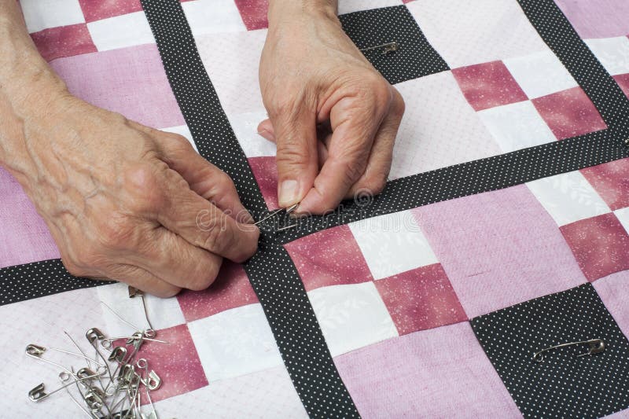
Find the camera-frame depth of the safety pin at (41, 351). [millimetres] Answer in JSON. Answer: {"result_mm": 476}
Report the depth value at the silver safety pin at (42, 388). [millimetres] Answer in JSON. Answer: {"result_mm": 466}
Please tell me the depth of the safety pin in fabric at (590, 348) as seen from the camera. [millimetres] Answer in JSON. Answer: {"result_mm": 495}
